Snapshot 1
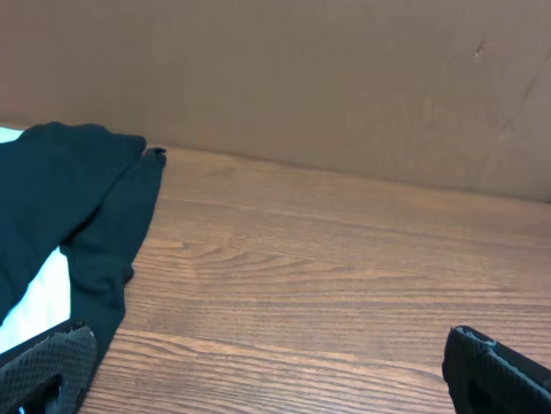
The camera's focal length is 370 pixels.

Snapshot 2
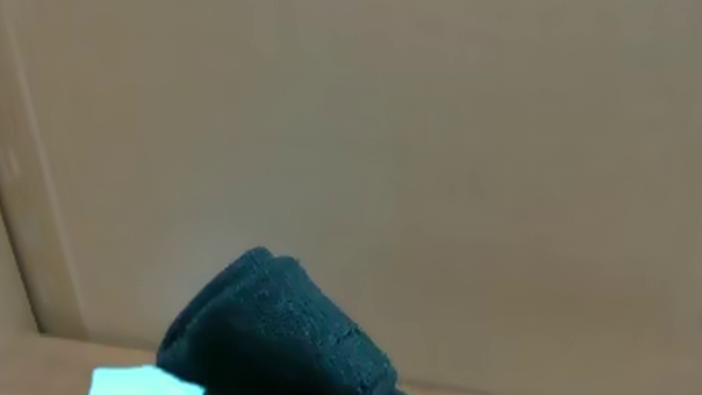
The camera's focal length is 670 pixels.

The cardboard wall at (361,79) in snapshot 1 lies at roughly 54.1 centimeters from the camera.
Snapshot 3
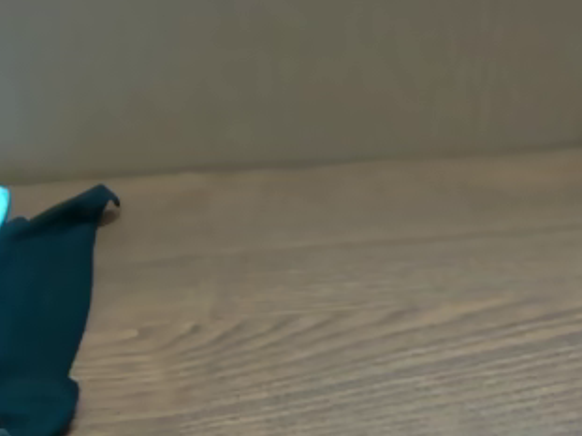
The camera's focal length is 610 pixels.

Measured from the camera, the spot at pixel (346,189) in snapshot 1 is 58.1 centimeters away.
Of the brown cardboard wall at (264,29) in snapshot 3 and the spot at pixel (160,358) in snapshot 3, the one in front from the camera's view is the spot at pixel (160,358) in snapshot 3.
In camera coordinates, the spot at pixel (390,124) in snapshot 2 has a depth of 69.5 centimeters.
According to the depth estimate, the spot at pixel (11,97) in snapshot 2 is 75.7 centimeters from the camera.
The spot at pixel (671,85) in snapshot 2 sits 62.8 centimeters from the camera.
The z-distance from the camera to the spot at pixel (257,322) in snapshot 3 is 40.0 centimeters.
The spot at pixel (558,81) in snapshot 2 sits 64.1 centimeters from the camera.
